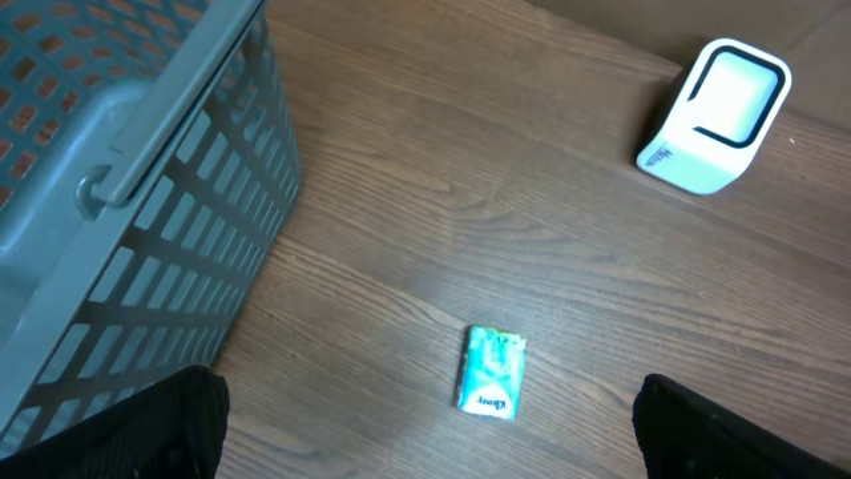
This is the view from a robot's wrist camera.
- If the arm must stay on the far side of the white barcode scanner from the pale green printed packet located at column 495, row 358, which side of the white barcode scanner should it be on, right or left?
- Right.
- If image x increased to the left instead, would the x of the pale green printed packet located at column 495, row 358 minus the x of the white barcode scanner be positive or negative?
- Positive.
- Would you be wrong to say the grey slatted basket located at column 152, row 165 is in neither the centre nor the right of the picture?
- No.
